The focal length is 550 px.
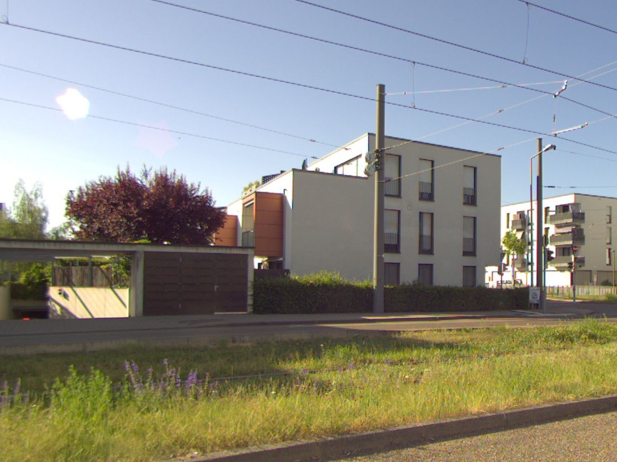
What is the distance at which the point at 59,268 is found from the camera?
30951 mm

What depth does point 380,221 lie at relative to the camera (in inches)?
1156

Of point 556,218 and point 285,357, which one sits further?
point 556,218

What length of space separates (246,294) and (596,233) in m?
65.8

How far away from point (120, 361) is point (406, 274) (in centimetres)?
2279

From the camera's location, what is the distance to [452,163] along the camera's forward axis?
31573 millimetres

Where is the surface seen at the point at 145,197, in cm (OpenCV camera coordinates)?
(-776, -153, 2806)

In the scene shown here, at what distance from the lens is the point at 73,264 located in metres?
30.1

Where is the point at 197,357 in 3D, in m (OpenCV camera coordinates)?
(-1.92, 2.14, 9.89)

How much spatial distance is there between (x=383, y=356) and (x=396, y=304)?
15402mm

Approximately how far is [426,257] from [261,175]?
37.8 feet

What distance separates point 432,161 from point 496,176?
490cm

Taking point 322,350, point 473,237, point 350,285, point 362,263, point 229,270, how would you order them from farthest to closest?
point 473,237 → point 362,263 → point 350,285 → point 229,270 → point 322,350

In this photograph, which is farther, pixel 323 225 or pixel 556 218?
pixel 556 218

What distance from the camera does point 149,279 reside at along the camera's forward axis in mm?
21292

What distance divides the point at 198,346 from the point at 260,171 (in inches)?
954

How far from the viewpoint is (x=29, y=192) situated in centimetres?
5710

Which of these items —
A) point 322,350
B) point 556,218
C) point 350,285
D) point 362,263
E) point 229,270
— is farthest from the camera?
point 556,218

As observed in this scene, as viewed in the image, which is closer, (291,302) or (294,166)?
(291,302)

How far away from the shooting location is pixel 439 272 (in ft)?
101

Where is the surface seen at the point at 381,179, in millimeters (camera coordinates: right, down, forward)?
(4020, -2680, 29642)

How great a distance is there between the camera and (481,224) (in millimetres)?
32245

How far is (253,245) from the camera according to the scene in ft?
91.4
